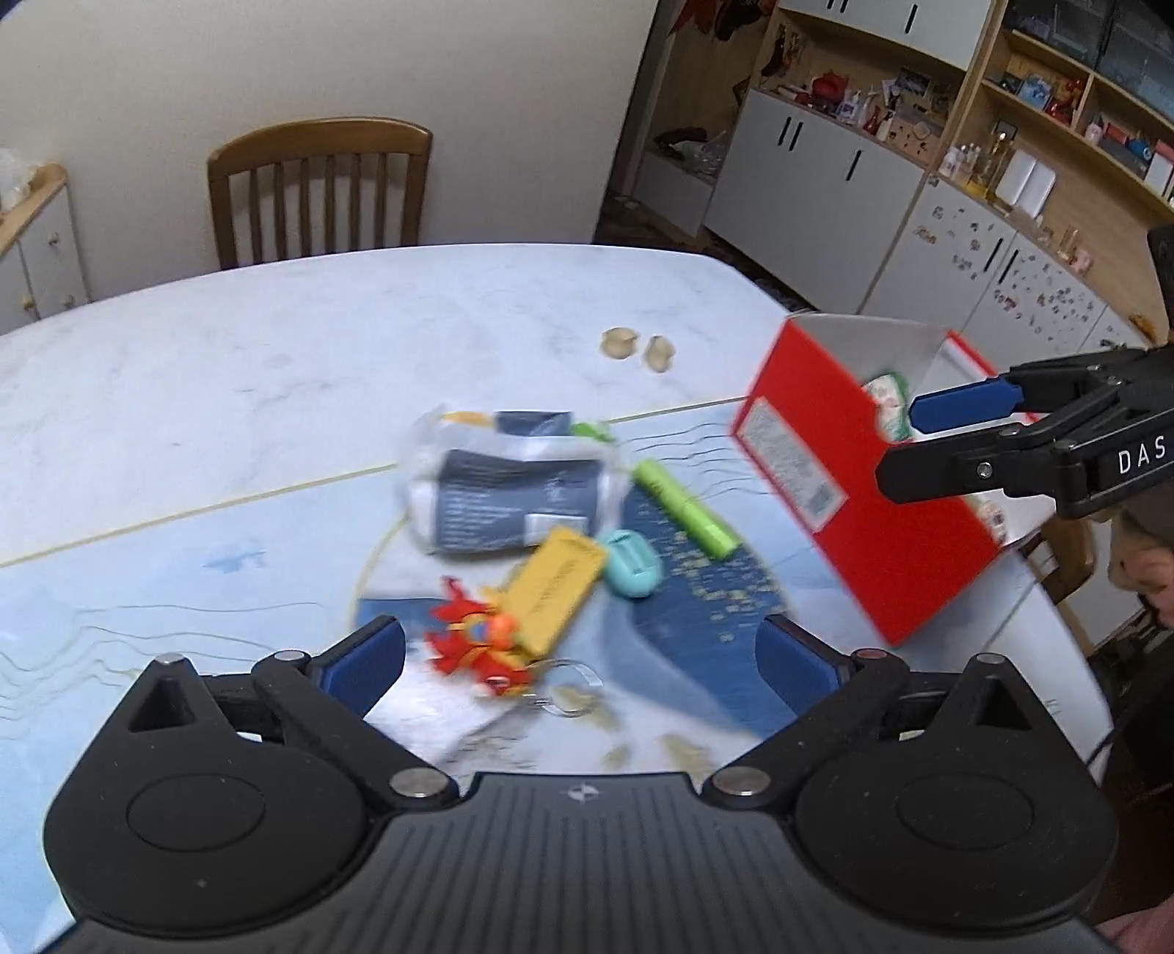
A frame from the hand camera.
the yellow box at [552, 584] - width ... 1.3 inches
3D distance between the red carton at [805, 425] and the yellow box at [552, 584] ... 8.2 inches
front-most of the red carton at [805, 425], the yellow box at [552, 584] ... The yellow box
